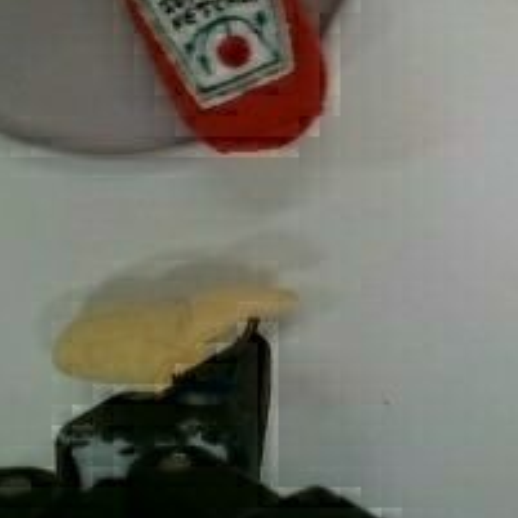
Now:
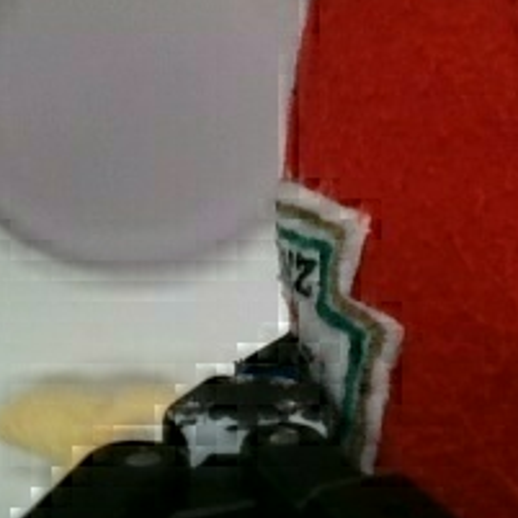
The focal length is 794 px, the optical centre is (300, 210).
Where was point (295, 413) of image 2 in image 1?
on the gripper
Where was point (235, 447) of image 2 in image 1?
on the gripper
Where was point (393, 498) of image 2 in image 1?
on the gripper
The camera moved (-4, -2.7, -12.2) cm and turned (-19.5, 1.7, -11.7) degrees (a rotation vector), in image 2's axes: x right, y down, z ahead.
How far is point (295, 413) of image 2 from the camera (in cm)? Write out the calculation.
Match in image 1: it moves with the camera, so can't triangulate
Estimated depth ~ 11.6 cm
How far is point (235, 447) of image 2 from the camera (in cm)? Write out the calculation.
Match in image 1: it moves with the camera, so can't triangulate
Estimated depth ~ 10.9 cm
